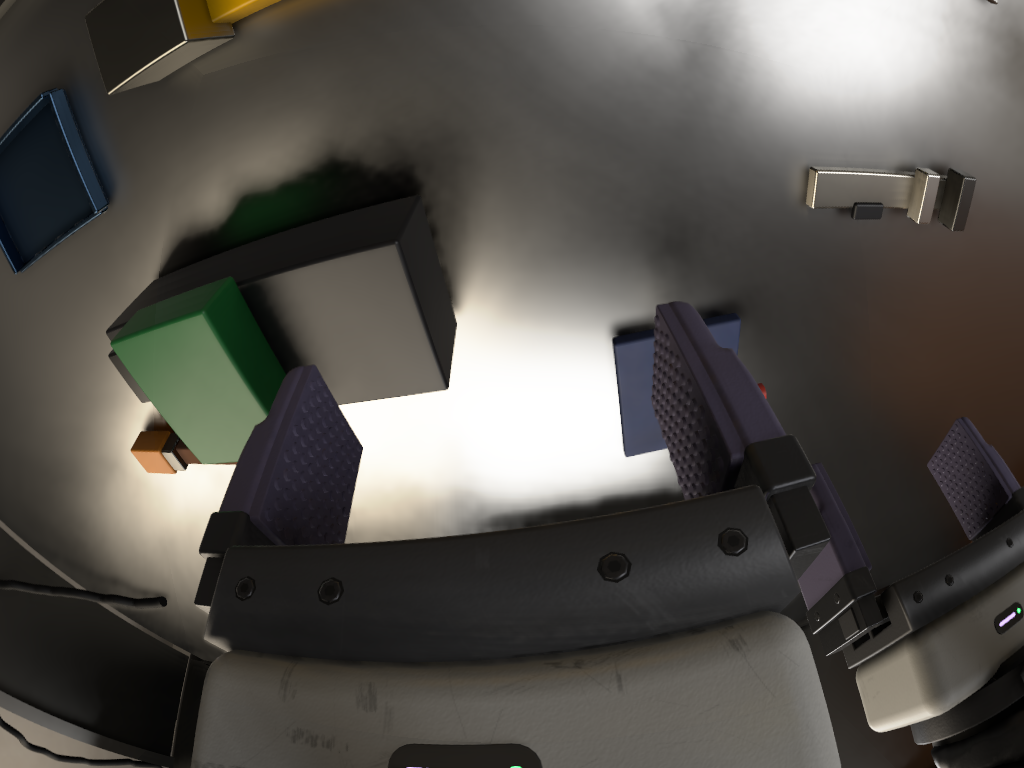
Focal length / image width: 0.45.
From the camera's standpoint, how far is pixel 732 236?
0.246 m

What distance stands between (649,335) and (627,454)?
0.117 m

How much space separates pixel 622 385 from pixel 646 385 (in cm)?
1.8

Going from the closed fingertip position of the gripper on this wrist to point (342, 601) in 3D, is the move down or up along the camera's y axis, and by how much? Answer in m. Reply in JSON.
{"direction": "down", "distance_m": 0.033}

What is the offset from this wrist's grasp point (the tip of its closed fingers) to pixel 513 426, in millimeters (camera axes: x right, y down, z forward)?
(7, 32, 215)

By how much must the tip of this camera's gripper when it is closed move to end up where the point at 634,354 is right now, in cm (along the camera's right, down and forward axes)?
(8.6, -1.9, 16.1)

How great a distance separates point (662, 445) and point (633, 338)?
0.115m

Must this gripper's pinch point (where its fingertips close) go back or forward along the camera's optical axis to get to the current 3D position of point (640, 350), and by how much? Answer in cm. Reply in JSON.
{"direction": "forward", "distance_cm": 15.9}

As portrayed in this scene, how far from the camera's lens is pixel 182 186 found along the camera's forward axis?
20.2 cm

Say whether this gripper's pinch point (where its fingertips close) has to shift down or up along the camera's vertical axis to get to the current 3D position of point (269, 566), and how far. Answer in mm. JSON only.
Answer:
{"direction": "down", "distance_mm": 31}

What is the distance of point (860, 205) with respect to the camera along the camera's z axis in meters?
0.215

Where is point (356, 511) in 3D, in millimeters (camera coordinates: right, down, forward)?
(-153, 125, 420)

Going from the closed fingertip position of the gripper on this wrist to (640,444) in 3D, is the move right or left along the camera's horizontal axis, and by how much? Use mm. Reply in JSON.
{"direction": "right", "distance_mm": 109}

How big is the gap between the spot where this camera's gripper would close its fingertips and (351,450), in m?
0.050

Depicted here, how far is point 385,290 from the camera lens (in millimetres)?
190

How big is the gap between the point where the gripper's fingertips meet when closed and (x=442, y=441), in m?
0.233

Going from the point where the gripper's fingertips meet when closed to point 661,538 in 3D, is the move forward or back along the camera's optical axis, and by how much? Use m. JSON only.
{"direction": "back", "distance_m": 0.070}

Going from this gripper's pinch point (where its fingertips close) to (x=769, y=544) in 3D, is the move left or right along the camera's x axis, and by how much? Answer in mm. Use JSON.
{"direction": "right", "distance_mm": 43}

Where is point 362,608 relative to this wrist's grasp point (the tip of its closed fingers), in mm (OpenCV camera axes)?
(-16, 33, -71)

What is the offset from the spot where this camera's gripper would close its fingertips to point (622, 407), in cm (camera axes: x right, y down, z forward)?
(8.6, 1.7, 19.3)
